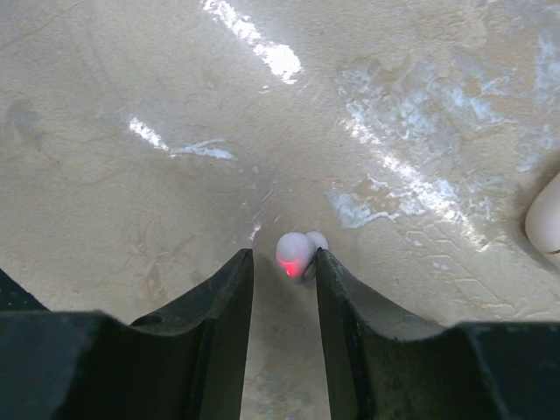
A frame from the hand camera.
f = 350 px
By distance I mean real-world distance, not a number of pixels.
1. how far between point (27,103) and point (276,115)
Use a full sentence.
A straight line from point (27,103) to point (276,115) would be 12.1 cm long.
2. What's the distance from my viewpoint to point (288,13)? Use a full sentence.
Point (288,13) appears at a camera distance of 14.7 cm.
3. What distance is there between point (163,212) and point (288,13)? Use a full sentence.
Point (163,212) and point (288,13) sit about 10.6 cm from each other.
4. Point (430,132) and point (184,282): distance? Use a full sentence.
Between point (430,132) and point (184,282), the distance is 13.3 cm.
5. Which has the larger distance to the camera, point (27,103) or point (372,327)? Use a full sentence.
Of the pair point (27,103) and point (372,327), the one farther out is point (27,103).
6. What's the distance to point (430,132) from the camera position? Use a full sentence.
The camera sees point (430,132) at a depth of 14.8 cm.
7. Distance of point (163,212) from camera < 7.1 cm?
Nope.
